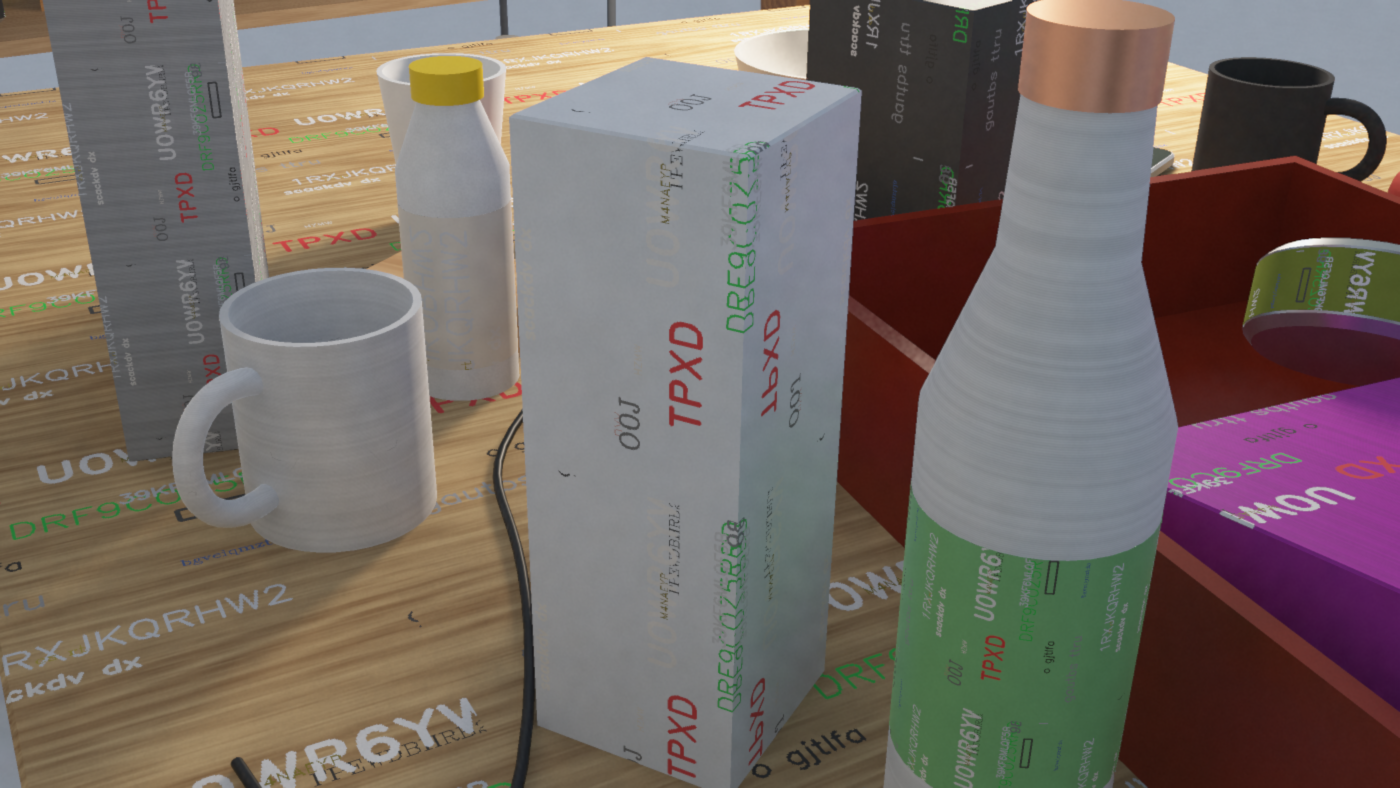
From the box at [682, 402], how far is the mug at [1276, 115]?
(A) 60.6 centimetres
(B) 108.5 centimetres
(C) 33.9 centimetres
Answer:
(A)
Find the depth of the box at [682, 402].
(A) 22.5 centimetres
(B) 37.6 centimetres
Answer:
(B)
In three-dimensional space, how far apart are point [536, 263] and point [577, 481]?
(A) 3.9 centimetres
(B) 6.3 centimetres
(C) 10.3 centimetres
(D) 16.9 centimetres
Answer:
(B)
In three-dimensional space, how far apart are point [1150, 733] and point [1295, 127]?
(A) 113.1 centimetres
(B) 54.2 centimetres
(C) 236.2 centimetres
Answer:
(B)
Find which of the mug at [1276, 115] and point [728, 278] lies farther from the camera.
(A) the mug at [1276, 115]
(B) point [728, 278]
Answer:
(A)
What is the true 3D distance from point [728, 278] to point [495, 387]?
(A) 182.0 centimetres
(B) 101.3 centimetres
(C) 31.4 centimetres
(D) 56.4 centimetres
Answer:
(C)
